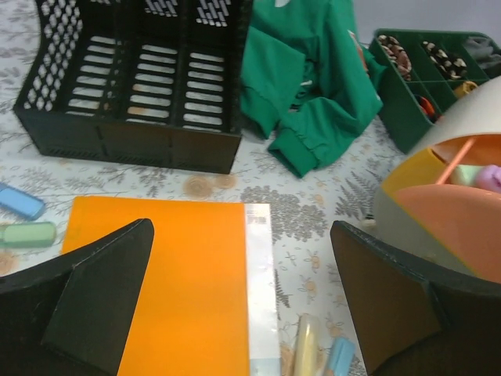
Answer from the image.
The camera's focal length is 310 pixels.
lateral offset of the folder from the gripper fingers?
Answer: Looks like 0.059 meters left.
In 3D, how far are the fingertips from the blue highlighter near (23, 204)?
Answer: 0.324 meters from the fingertips.
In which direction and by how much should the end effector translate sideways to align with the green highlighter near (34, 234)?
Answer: Approximately 0.234 meters left.
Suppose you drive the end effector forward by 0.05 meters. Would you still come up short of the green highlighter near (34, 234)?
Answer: yes
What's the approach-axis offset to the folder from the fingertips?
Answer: The folder: 0.017 meters.
